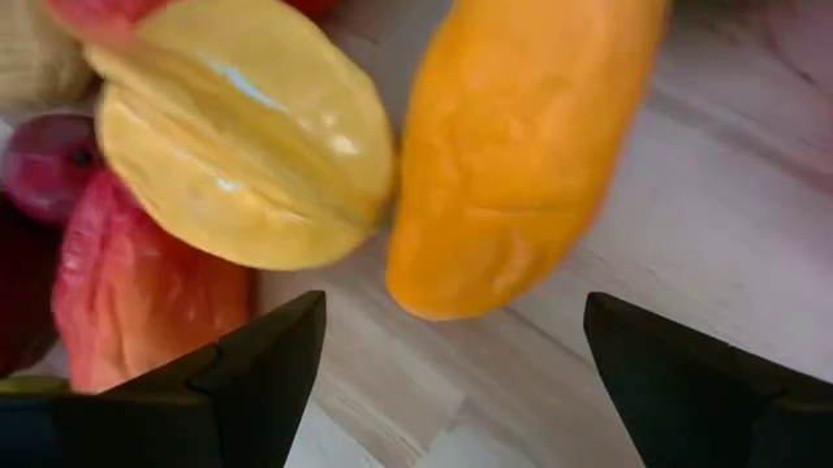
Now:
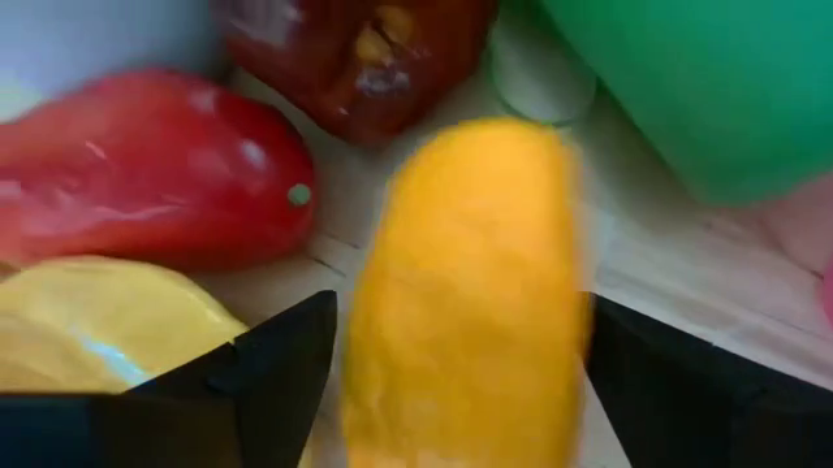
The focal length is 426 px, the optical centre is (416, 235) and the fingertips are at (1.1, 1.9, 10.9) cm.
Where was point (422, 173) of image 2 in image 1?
out of view
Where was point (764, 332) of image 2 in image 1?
[739, 129]
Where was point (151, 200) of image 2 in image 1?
out of view
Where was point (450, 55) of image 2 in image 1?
out of view
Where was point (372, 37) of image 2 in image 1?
out of view
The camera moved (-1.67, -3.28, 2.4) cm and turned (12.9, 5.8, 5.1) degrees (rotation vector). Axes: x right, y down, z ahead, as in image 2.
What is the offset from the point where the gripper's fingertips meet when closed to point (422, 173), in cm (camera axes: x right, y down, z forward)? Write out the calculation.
In image 1: out of view, so can't triangulate
Depth ~ 9.6 cm
Right of the camera = (x - centre x) * depth / focal length = (422 - 416) * 9.6 / 426 = 0.1 cm
Down from the camera = (y - centre y) * depth / focal length = (173 - 235) * 9.6 / 426 = -1.4 cm
Offset = (right, down, depth) - fingertips = (0.1, -1.4, 9.6) - (1.1, 1.9, 10.9) = (-1.0, -3.3, -1.3) cm
Is that point where the fingertips would close? no
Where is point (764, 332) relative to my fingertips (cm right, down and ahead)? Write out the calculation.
In image 1: (739, 129)
Lens distortion: small
Corrected for the turn = (739, 129) rotated by (-12.9, -5.8, -5.1) degrees = (661, 207)
Shift in y = 207 - 332 = -125 px
Pixels from centre = 207 - 235 = -28 px
Depth = (focal length * move down - pixels from centre * move ahead) / shift = (426 * (-3.28) - (-28) * 2.4) / (-125) = (-1397.28 - (-67.2)) / (-125) = -1330.08 / (-125) = 10.6 cm
Right of the camera = (x - centre x) * depth / focal length = (764 - 416) * 10.6 / 426 = 8.7 cm
Down from the camera = (y - centre y) * depth / focal length = (332 - 235) * 10.6 / 426 = 2.4 cm
Offset = (right, down, depth) - fingertips = (8.7, 2.4, 10.6) - (1.1, 1.9, 10.9) = (7.6, 0.5, -0.3) cm
Is that point where the fingertips would close? no
